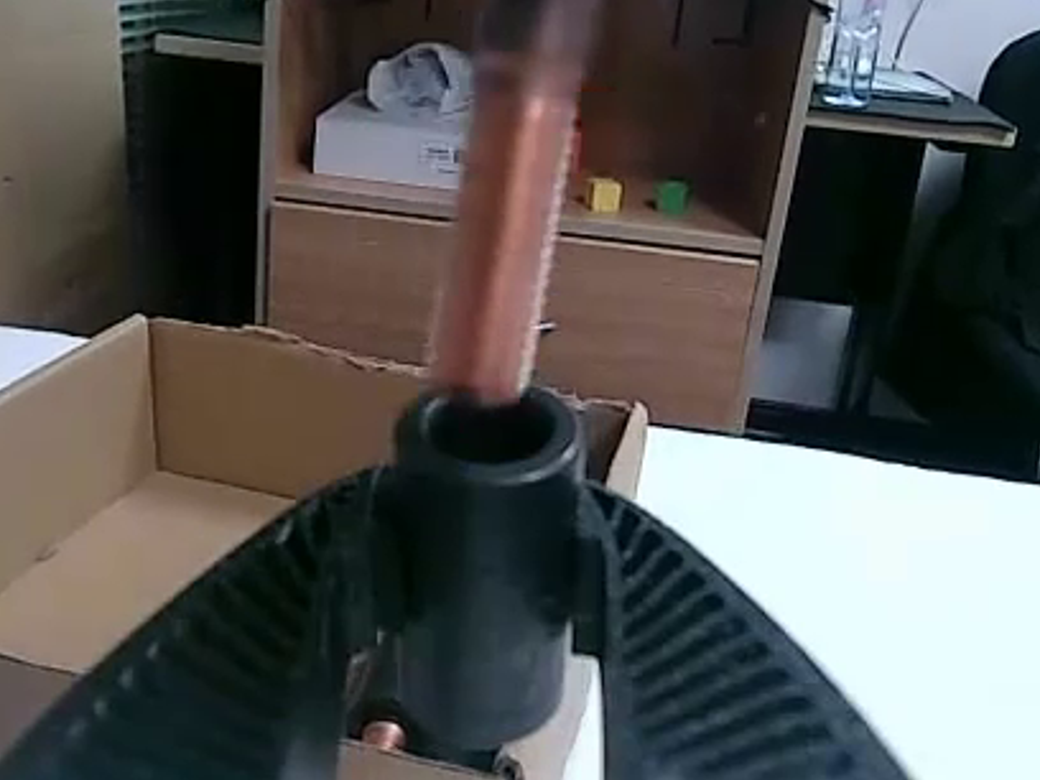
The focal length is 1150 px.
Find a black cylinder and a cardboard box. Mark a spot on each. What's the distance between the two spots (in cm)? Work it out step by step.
Black cylinder: at (485, 477), depth ≈ 11.3 cm
Cardboard box: at (16, 602), depth ≈ 27.3 cm
Difference across the image ≈ 12.2 cm
Depth difference = 27.3 − 11.3 = 16.0 cm
Distance = √(difference across the image² + depth difference²) = √(12.2² + 16.0²) = 20.1 cm
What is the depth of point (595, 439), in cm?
29.3
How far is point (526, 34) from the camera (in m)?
0.104
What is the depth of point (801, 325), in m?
1.509
